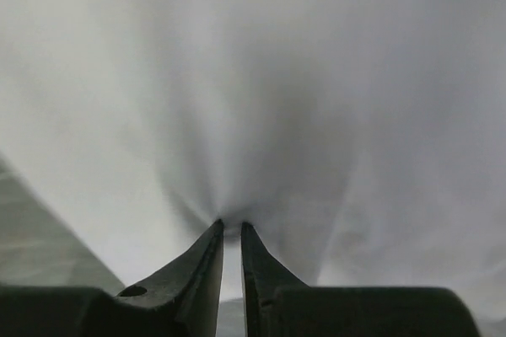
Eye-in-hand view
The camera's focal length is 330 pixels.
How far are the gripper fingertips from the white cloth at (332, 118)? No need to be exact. 71 millimetres
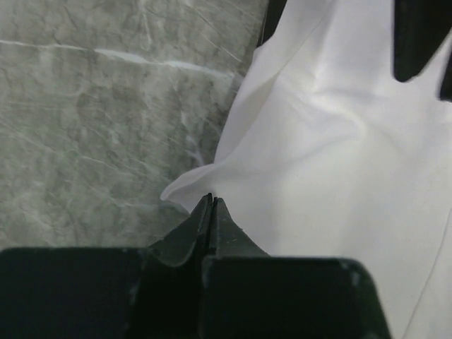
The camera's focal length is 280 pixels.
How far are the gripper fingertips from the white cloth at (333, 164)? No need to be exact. 86 millimetres
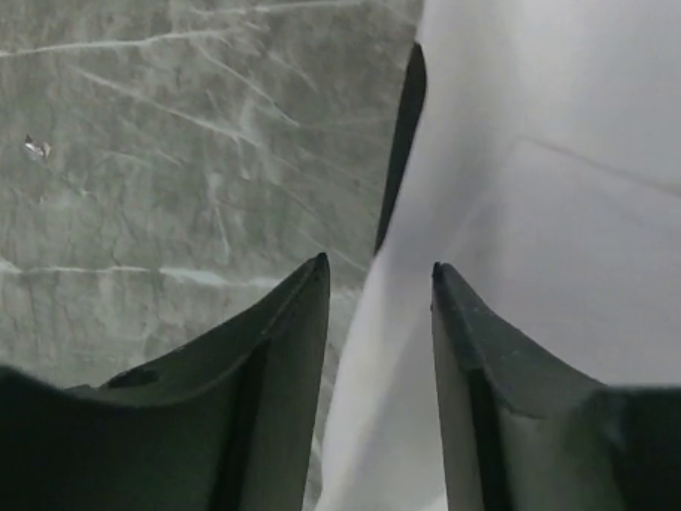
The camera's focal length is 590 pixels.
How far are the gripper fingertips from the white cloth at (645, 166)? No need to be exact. 96 millimetres
